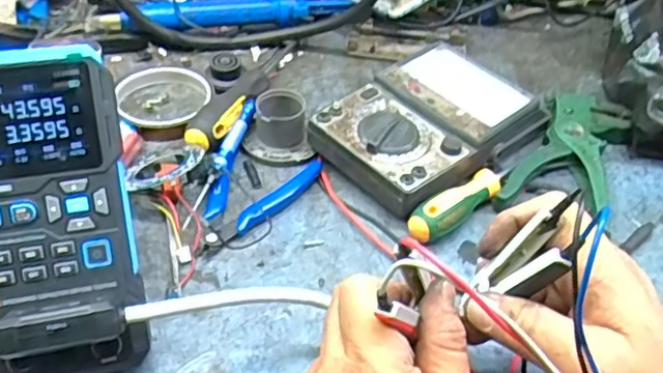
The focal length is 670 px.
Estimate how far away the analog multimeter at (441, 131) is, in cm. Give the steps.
Endpoints: (308, 138), (544, 114)
Actual span ≈ 19.4 cm
Span in the image = sqrt((544 - 308)^2 + (138 - 114)^2) = 237 px
Depth = focal length * actual span / span in the image = 670 * 19.4 / 237 = 54.8 cm
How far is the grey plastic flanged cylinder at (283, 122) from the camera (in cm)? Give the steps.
Endpoints: (278, 88), (278, 165)
Actual span ≈ 6.3 cm
Span in the image = 165 - 88 = 77 px
Depth = focal length * actual span / span in the image = 670 * 6.3 / 77 = 54.8 cm
